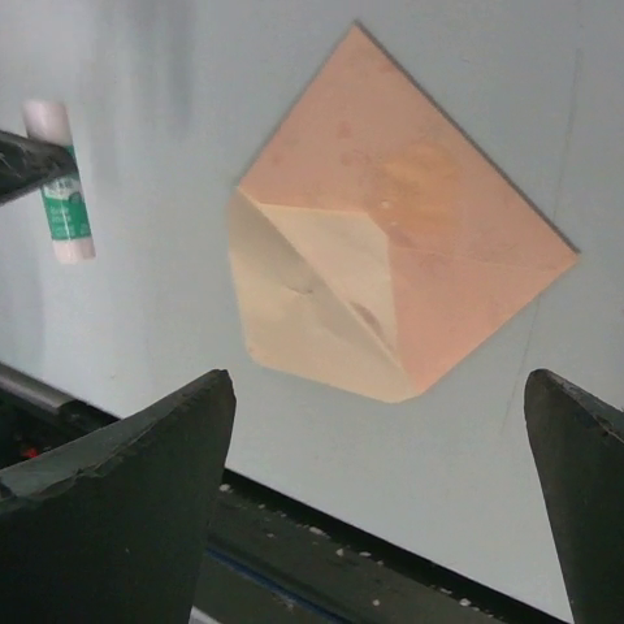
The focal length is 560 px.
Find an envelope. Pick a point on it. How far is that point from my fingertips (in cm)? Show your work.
Where the fingertips would meet: at (376, 379), depth ~ 14.9 cm
Envelope: at (395, 252), depth ~ 29.5 cm
Ahead = object depth - fingertip depth = 29.5 - 14.9 = 14.6 cm
Right of the fingertips ~ 1.0 cm
Down from the fingertips ~ -5.0 cm
Total distance = sqrt(ahead**2 + right**2 + down**2) = sqrt(14.6**2 + 1.0**2 + (-5.0)**2) = 15.5 cm
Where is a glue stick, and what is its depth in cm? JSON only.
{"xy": [43, 113], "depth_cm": 27.2}
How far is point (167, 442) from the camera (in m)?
0.10
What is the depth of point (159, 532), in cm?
9.8
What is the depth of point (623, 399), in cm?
26.3
